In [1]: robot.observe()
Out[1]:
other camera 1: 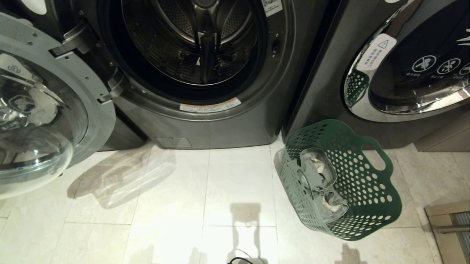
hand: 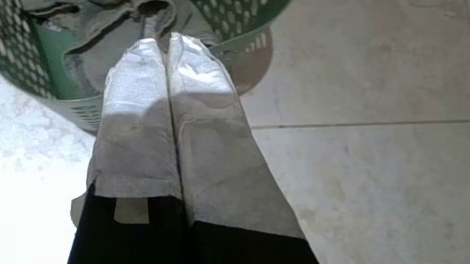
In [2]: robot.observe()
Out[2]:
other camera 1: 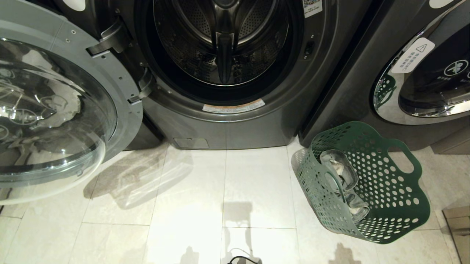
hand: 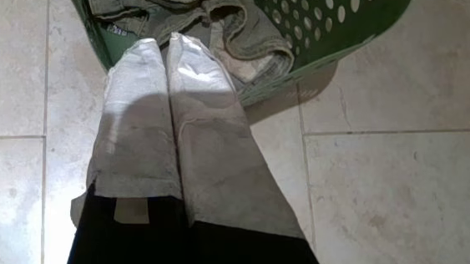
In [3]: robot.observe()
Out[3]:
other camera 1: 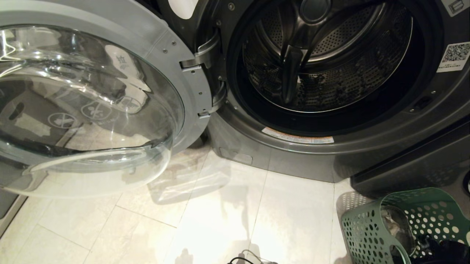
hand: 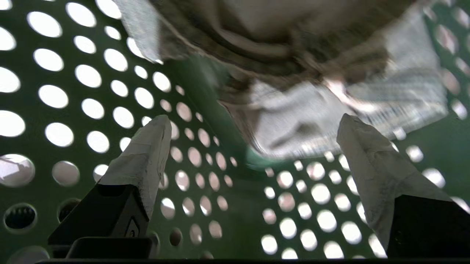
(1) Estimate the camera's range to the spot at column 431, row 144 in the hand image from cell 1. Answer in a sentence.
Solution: The camera depth at the spot at column 431, row 144 in the hand image from cell 1 is 30.1 inches.
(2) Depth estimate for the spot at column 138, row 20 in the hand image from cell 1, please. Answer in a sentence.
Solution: Along the camera's viewing axis, the spot at column 138, row 20 in the hand image from cell 1 is 26.3 inches out.
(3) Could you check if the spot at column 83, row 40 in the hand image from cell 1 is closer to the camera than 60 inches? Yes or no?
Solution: yes
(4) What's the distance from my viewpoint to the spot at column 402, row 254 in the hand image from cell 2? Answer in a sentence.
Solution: From the lens, the spot at column 402, row 254 in the hand image from cell 2 is about 28.6 inches away.
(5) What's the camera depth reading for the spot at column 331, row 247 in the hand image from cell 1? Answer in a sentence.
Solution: The image puts the spot at column 331, row 247 in the hand image from cell 1 at a depth of 28.1 inches.
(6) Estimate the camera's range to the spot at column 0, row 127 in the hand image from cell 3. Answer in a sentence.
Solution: Seen from the camera, the spot at column 0, row 127 in the hand image from cell 3 lies at a depth of 5.5 inches.
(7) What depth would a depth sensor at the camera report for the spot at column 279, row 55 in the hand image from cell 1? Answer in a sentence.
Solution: The distance between the lens and the spot at column 279, row 55 in the hand image from cell 1 is 29.5 inches.
